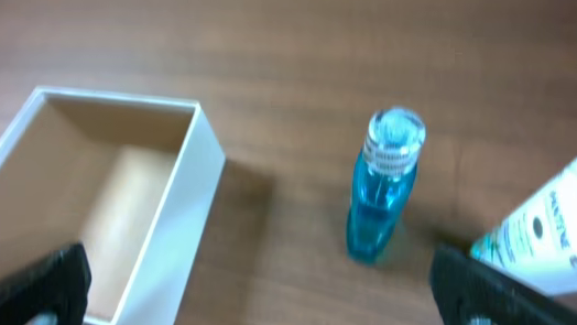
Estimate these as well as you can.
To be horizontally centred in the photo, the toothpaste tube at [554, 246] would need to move left.
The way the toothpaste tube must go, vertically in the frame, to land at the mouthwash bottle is up.
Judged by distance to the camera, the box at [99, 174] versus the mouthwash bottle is farther.
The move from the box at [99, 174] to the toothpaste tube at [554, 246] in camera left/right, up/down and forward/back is 0.352 m to the right, 0.011 m down and 0.224 m back.
